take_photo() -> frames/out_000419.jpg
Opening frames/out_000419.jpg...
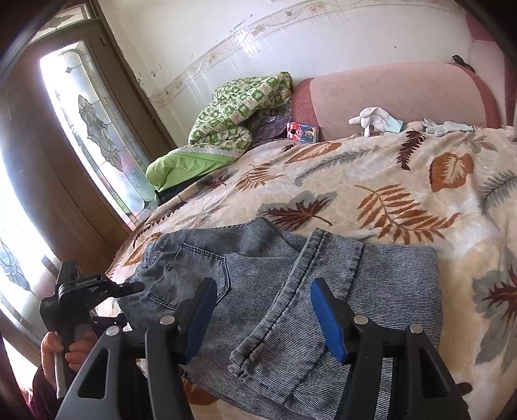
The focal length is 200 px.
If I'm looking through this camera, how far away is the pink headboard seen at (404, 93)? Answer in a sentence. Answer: Its depth is about 0.374 m.
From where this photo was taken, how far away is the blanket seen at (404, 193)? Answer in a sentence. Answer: I'd say 0.256 m.
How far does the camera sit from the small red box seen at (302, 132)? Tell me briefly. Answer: 0.598 m, roughly.
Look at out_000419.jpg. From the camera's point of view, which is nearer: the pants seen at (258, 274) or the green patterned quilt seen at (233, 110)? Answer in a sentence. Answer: That's the pants.
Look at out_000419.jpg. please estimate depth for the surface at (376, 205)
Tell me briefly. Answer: Depth: 0.267 m.
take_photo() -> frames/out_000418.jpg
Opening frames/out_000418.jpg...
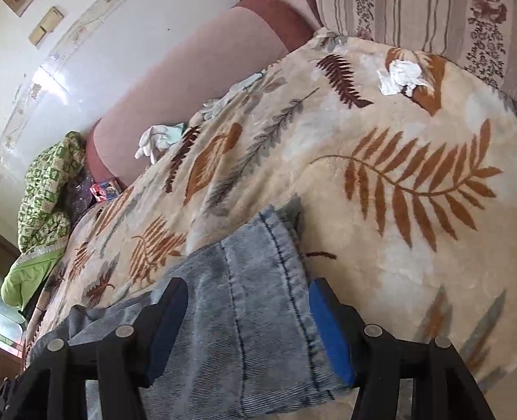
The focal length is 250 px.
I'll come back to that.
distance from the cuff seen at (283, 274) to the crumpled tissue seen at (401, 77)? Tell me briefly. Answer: Just about 0.257 m.
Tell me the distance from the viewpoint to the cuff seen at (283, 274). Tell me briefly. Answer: 0.190 m, roughly.
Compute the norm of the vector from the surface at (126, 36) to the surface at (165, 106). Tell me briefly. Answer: About 0.425 m apart.
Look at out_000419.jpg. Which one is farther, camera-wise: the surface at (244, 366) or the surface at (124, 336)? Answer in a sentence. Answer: The surface at (244, 366) lies farther out.
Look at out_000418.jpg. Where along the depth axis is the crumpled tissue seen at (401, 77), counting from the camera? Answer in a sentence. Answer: Its depth is about 0.231 m.
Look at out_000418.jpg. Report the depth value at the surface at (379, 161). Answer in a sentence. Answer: Its depth is about 0.218 m.
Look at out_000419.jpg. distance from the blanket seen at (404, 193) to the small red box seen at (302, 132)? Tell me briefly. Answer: Roughly 0.442 m.
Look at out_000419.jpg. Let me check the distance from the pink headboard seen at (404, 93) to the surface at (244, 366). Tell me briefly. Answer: Estimated: 0.720 m.
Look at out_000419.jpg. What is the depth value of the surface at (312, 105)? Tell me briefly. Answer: Around 0.548 m.
